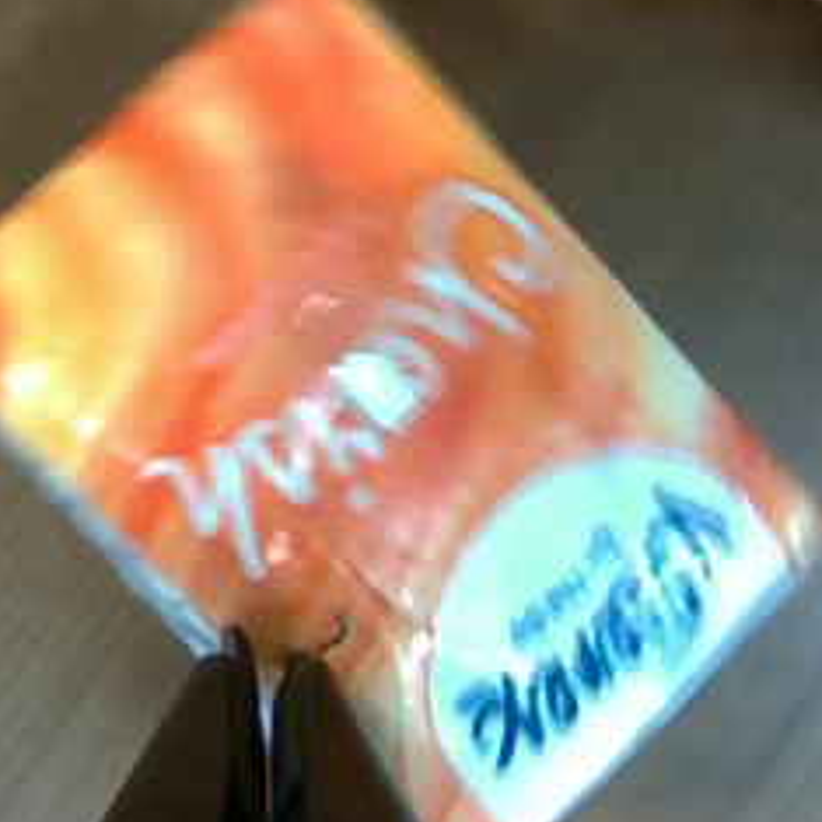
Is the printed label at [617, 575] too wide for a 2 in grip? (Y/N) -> N
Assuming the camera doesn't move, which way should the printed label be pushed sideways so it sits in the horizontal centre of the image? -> left
